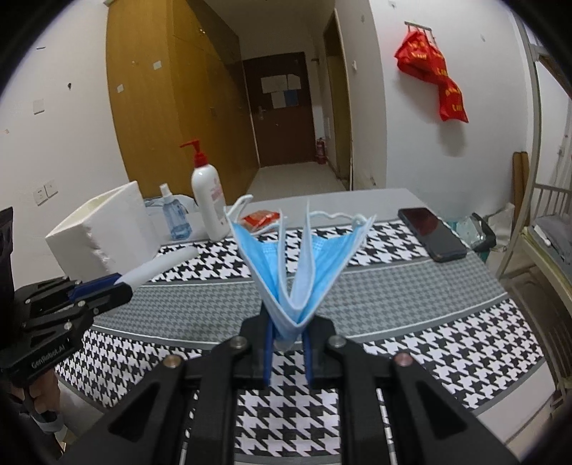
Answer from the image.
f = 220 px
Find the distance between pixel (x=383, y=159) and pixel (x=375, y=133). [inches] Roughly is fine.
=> 8 inches
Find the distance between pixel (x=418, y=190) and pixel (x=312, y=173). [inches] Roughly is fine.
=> 81 inches
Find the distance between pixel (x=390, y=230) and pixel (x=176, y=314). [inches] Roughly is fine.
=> 15 inches
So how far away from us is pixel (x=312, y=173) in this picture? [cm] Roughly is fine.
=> 314 centimetres
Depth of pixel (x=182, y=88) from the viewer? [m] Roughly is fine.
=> 1.11 metres
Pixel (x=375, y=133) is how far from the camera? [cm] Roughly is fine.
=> 126 centimetres
